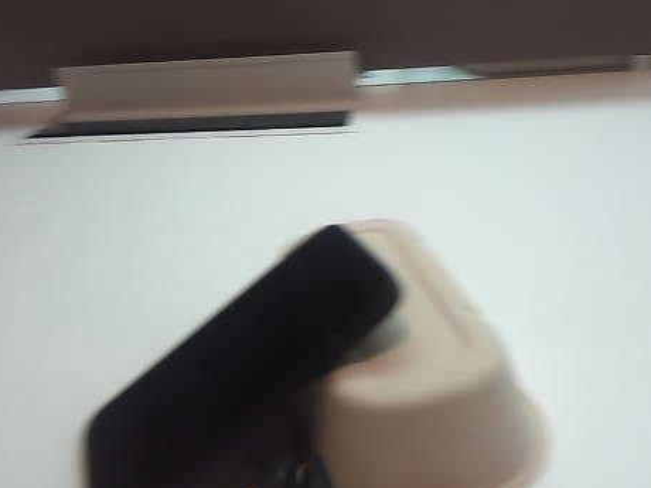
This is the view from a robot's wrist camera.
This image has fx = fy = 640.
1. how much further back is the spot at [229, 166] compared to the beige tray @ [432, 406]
about 14.0 inches
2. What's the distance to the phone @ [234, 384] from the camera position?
about 11.0 inches
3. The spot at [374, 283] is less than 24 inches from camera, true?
yep
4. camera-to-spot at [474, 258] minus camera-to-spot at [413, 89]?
about -13.2 inches
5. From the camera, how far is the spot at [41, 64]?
about 33.2 inches
